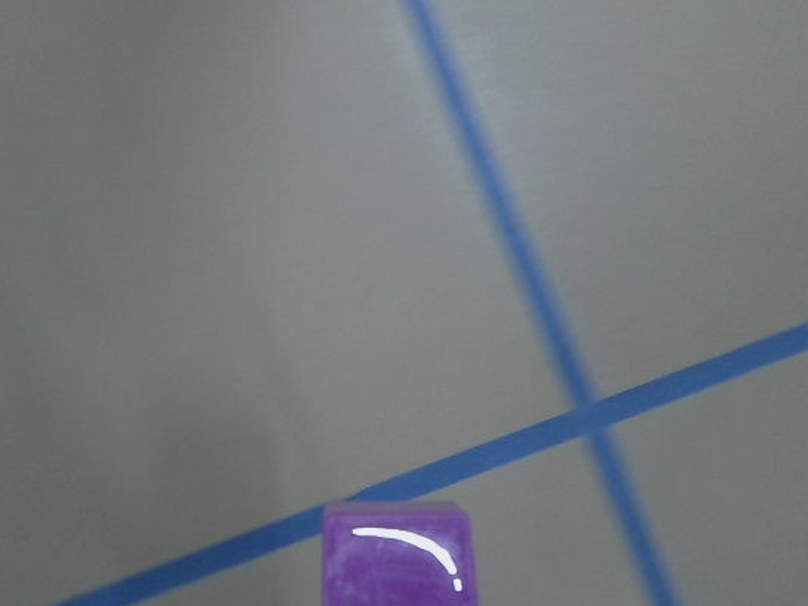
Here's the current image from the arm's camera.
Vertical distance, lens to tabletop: 26.8 centimeters
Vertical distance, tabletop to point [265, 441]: 0.0 centimeters
